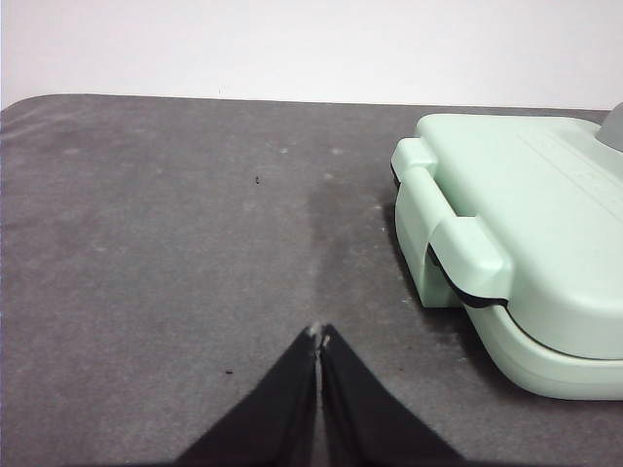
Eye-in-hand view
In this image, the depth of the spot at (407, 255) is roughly 0.328 m.
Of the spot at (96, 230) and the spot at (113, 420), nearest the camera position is the spot at (113, 420).
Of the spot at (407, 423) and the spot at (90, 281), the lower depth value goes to the spot at (407, 423).
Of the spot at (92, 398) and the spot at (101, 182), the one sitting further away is the spot at (101, 182).
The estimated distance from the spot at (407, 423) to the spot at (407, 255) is 0.259 m.
